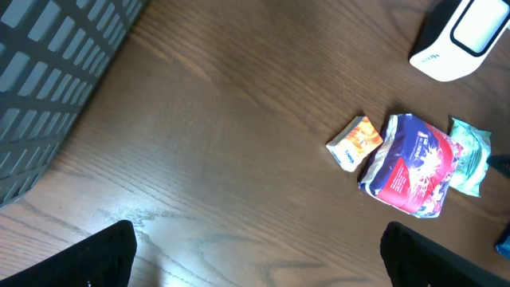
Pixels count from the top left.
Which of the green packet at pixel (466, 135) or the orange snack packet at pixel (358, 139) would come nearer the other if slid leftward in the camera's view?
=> the green packet
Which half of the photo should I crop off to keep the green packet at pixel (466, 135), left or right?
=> left
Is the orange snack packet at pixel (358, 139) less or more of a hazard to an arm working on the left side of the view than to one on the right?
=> less
